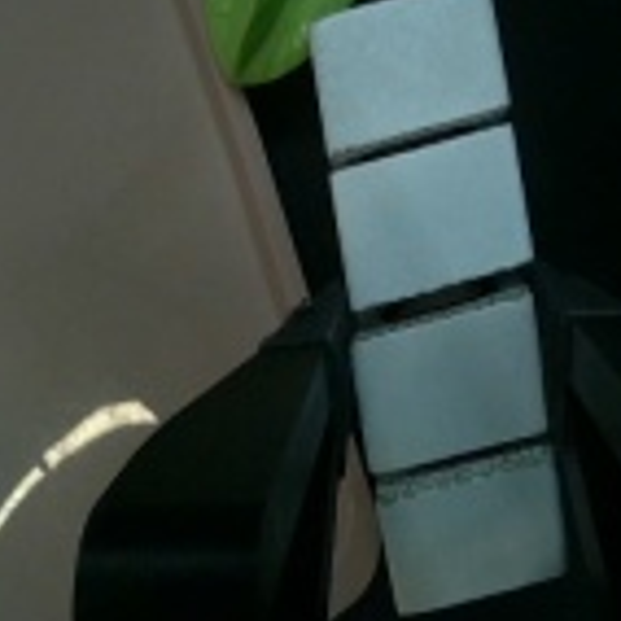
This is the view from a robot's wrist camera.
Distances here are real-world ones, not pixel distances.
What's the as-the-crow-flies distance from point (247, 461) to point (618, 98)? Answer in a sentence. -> Taking depth into account, point (247, 461) and point (618, 98) are 156 millimetres apart.
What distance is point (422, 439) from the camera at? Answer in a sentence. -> From the viewpoint of this photo, point (422, 439) is 130 millimetres away.
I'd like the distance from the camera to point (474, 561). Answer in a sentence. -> The z-distance from the camera to point (474, 561) is 131 millimetres.
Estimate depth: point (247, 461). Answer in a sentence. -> Point (247, 461) appears at a camera distance of 86 millimetres.
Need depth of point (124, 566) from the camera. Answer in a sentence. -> The camera's distance to point (124, 566) comes out to 76 millimetres.
